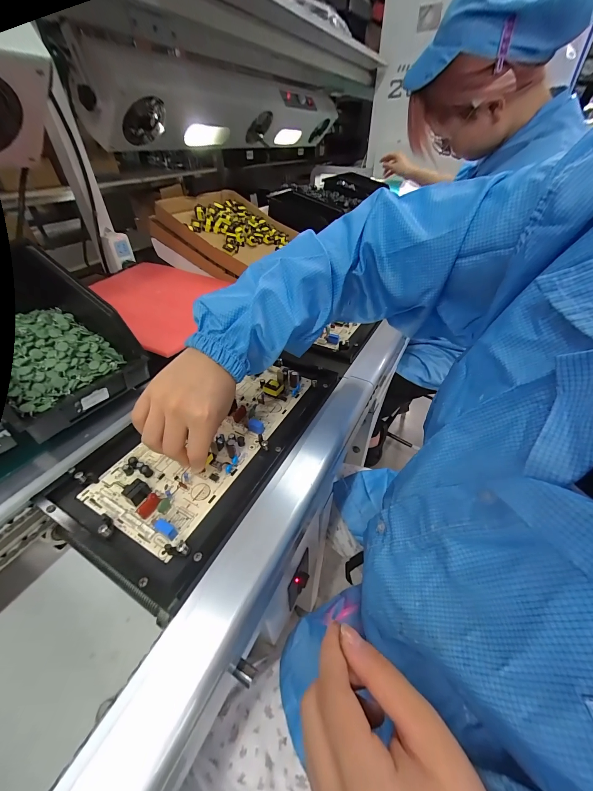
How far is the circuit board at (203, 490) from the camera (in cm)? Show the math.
Endpoints: (285, 368), (144, 549)
Physical span ~ 28.3 cm
Span in pixels = sqrt((285 - 144)**2 + (549 - 368)**2) = 229 px
Focal length ~ 290 px
Depth = focal length * physical span / span in pixels = 290 * 28.3 / 229 = 35.8 cm
